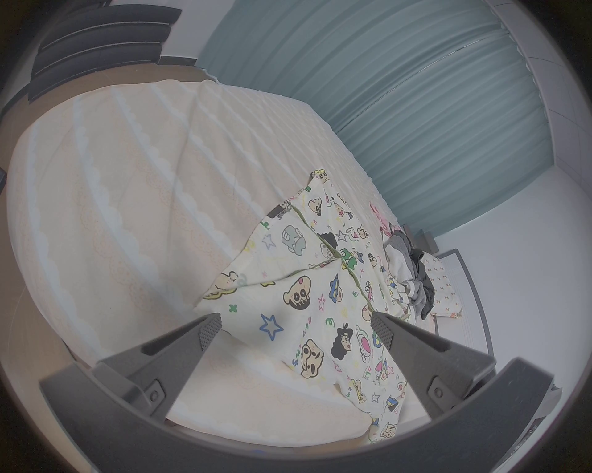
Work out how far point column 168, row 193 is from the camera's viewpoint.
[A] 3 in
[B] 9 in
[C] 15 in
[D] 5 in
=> D
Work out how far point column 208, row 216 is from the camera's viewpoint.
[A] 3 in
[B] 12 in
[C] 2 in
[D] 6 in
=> D
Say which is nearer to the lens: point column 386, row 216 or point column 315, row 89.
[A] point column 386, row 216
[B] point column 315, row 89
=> A
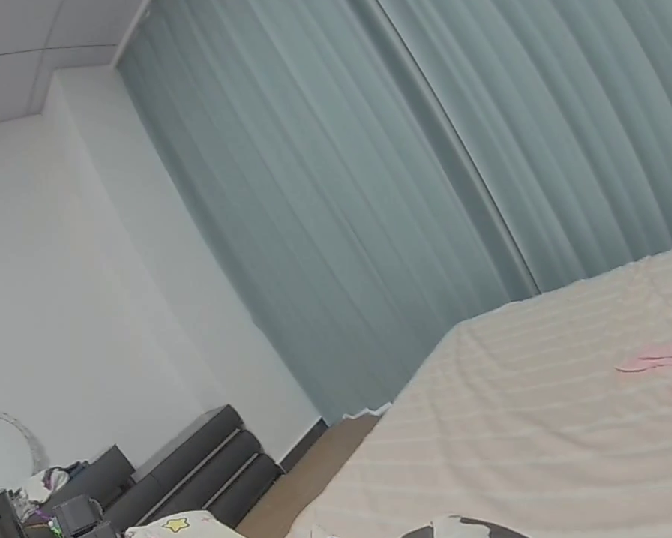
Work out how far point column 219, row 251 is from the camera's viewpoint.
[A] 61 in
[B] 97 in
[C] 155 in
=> B
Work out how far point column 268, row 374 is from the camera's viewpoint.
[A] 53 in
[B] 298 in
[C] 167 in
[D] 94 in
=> D
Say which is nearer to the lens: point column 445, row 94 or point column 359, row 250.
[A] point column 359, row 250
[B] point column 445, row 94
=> B
